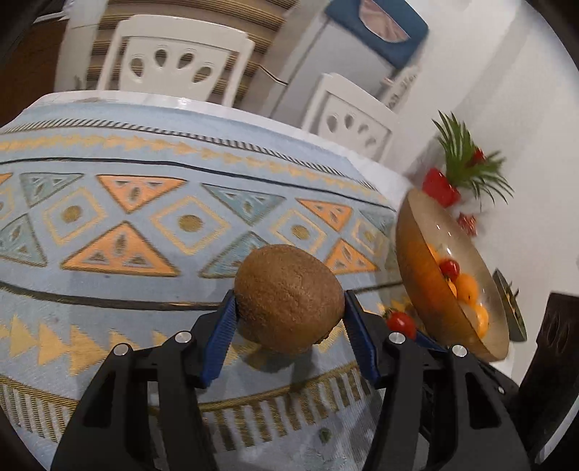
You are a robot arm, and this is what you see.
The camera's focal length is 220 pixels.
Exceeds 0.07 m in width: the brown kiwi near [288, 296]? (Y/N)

N.

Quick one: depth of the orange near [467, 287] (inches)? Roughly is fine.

About 9 in.

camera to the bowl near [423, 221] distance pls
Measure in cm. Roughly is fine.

About 31 cm.

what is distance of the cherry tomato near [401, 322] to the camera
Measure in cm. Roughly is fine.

About 14 cm.

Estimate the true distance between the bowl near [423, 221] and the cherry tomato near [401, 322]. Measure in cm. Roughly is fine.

About 24 cm.

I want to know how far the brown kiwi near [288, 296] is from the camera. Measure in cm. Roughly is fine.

About 10 cm.

